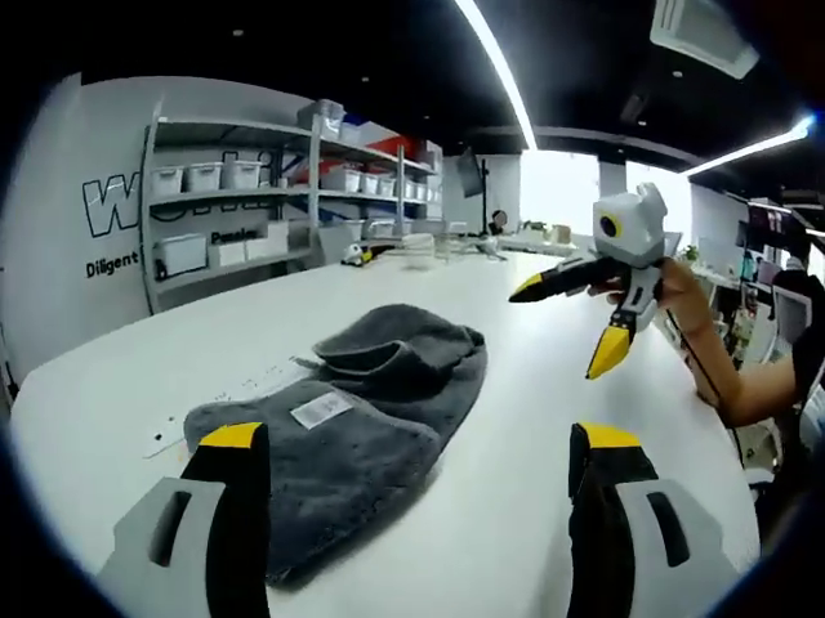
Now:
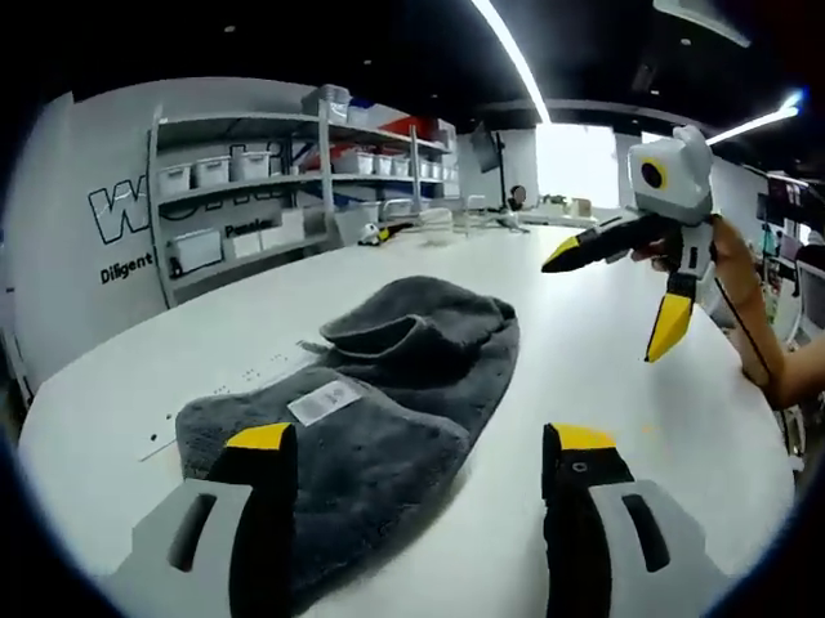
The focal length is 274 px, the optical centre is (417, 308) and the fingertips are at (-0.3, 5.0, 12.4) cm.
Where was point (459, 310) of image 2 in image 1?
[435, 337]
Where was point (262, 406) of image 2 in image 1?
[268, 412]
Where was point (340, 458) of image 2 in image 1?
[340, 454]
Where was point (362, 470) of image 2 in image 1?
[359, 462]
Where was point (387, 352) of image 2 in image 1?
[374, 370]
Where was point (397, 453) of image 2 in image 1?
[386, 449]
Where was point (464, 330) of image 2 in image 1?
[440, 355]
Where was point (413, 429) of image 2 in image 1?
[398, 432]
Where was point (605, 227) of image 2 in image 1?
[566, 266]
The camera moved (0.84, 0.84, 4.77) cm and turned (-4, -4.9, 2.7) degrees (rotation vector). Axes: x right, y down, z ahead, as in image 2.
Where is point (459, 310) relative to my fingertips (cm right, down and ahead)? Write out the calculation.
Match in image 1: (435, 337)
Lens distortion: small
Corrected for the turn = (435, 337) rotated by (4, 4.9, -2.7) degrees = (459, 317)
Shift in y = 317 - 310 = 7 px, too small to triangulate
Estimated depth ≈ 30.4 cm
Right of the camera = (x - centre x) × depth / focal length = (459 - 417) × 30.4 / 274 = 4.7 cm
Down from the camera = (y - centre y) × depth / focal length = (310 - 308) × 30.4 / 274 = 0.2 cm
From the fingertips = (right, down, depth) - fingertips = (4.7, 0.2, 30.4) - (-0.3, 5.0, 12.4) = (5.0, -4.8, 18.0) cm
Is that point where the fingertips would close? no
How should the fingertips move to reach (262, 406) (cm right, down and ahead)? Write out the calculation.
Match in image 1: (268, 412)
Lens distortion: noticeable, but triangulation still works here
Corrected for the turn = (268, 412) rotated by (4, 4.9, -2.7) degrees = (304, 393)
Shift in x = 304 - 262 = 42 px
Pixels from centre = 304 - 417 = -113 px
Depth = (focal length × move right - pixels from centre × move ahead) / shift = (274 × 0.84 - (-113) × 4.77) / 42 = (230.16 - (-539.01)) / 42 = 769.17 / 42 = 18.3 cm
Right of the camera ≈ -12.4 cm
Down from the camera ≈ 7.8 cm
From the fingertips = (right, down, depth) - fingertips = (-12.4, 7.8, 18.3) - (-0.3, 5.0, 12.4) = (-12.1, 2.8, 5.9) cm
Is that point where the fingertips would close? no
